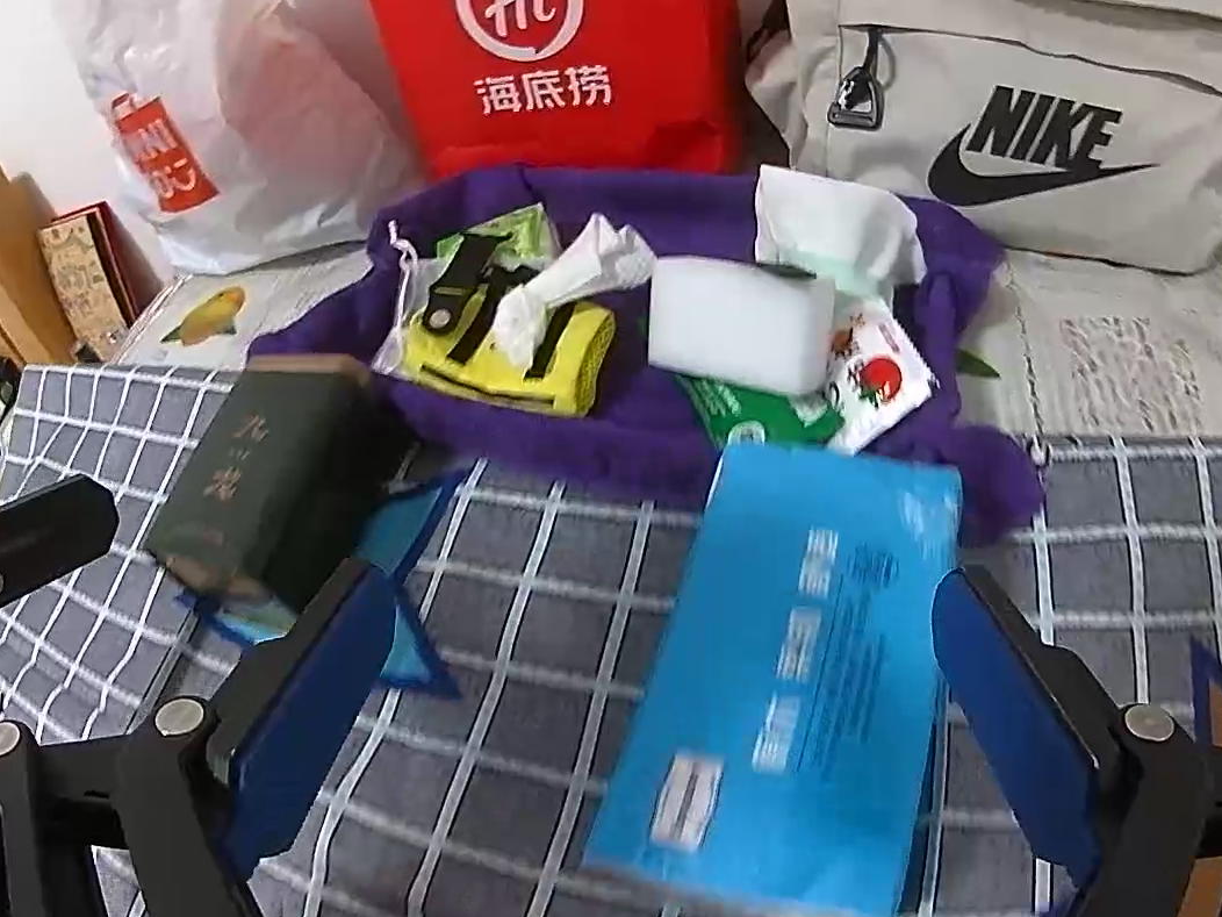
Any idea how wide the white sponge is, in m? approximately 0.054 meters
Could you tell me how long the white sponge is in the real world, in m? approximately 0.086 meters
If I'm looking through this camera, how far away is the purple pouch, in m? approximately 0.363 meters
